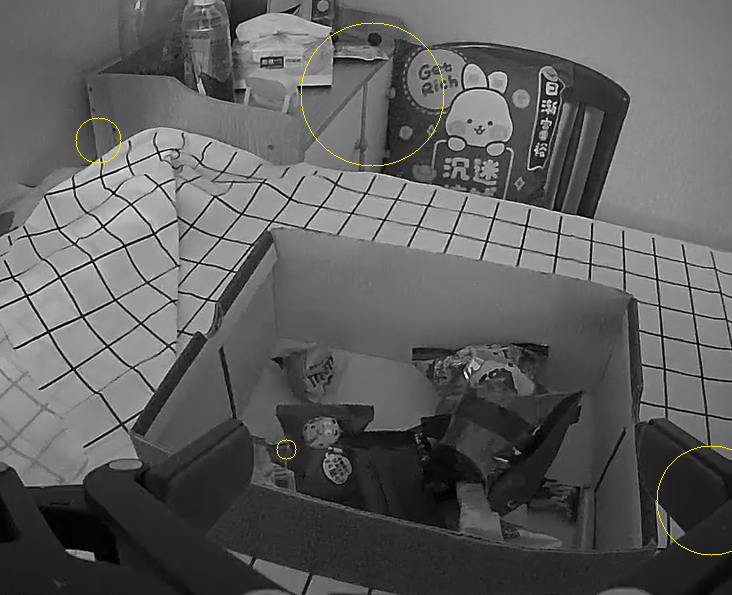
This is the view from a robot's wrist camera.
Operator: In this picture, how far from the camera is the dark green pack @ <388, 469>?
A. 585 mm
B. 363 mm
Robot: B. 363 mm
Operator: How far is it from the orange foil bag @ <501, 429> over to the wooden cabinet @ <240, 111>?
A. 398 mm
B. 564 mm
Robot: B. 564 mm
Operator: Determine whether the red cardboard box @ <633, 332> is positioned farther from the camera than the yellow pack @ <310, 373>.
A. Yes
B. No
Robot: B. No
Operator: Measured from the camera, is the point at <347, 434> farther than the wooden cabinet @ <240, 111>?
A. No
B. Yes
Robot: A. No
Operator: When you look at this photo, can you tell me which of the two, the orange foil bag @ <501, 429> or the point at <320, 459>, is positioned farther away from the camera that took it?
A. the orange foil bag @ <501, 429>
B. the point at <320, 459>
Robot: B. the point at <320, 459>
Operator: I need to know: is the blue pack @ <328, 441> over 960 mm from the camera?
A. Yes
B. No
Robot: B. No
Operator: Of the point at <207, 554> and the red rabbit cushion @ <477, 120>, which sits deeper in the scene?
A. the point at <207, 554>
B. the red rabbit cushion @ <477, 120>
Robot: B. the red rabbit cushion @ <477, 120>
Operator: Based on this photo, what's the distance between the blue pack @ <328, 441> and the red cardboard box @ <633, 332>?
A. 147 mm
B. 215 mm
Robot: B. 215 mm
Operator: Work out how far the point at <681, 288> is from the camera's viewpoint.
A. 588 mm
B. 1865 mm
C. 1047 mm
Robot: A. 588 mm
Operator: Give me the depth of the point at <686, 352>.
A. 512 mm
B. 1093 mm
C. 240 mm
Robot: A. 512 mm
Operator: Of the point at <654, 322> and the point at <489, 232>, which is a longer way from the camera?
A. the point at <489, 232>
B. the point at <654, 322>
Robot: A. the point at <489, 232>
